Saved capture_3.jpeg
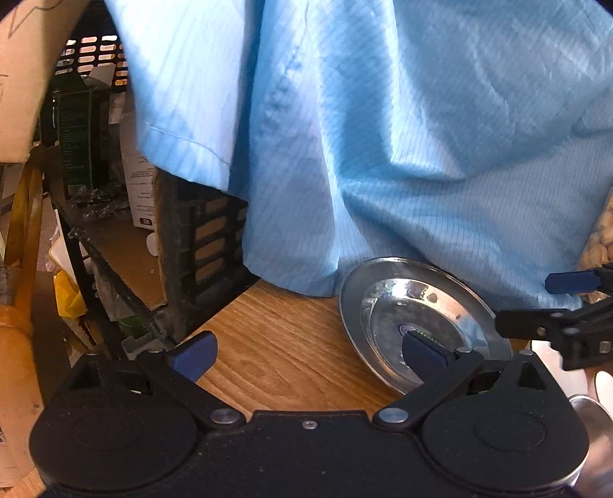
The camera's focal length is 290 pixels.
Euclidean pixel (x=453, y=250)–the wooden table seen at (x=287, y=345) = 16.0cm
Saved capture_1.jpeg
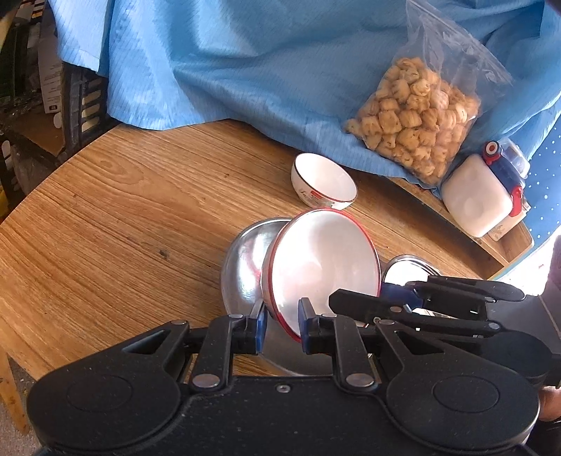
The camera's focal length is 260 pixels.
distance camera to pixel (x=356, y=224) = 16.8cm
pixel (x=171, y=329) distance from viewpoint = 8.8cm
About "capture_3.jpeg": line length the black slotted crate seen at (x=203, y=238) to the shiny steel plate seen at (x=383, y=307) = 14.9cm
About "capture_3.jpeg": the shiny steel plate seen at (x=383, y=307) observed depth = 21.9cm
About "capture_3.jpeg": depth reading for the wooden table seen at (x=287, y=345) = 18.1cm
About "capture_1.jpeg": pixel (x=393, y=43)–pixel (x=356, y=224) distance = 32.1cm
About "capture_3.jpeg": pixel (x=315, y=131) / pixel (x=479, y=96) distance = 15.6cm
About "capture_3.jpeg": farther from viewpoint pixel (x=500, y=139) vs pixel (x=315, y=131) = pixel (x=500, y=139)
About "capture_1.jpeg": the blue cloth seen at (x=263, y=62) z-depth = 31.3cm
